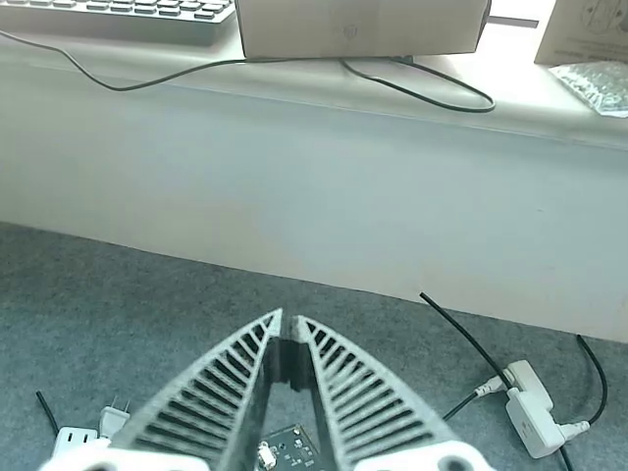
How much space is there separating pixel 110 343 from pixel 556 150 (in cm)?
46.5

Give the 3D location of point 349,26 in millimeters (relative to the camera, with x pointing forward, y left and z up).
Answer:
(333, -18, 157)

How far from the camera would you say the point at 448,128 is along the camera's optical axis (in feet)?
1.195

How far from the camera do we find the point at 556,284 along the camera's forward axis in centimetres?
46.1

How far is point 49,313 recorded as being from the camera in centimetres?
49.2

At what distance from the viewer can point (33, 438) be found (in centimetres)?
39.0

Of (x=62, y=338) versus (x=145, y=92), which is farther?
(x=62, y=338)

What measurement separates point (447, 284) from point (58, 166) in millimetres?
458

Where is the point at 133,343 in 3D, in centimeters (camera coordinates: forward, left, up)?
(46.9, 20.3, -11.4)

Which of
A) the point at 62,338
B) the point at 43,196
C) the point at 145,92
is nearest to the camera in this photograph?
the point at 145,92

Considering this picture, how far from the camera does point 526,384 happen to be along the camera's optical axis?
0.420 m

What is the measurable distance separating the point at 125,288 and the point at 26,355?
0.116 metres

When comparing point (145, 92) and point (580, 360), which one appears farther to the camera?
point (580, 360)

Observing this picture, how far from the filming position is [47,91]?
1.410 ft

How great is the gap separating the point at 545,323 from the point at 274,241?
1.054 feet

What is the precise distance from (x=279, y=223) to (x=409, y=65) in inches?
8.56

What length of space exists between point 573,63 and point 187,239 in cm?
43.5

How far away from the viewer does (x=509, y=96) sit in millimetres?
325

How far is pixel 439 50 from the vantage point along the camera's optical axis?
0.345 metres

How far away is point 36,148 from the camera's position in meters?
0.488

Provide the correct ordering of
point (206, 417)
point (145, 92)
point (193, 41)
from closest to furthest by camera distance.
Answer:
1. point (206, 417)
2. point (193, 41)
3. point (145, 92)

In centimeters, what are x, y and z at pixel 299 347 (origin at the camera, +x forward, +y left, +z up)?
(11.8, 0.7, -3.0)

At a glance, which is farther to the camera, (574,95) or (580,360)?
(580,360)
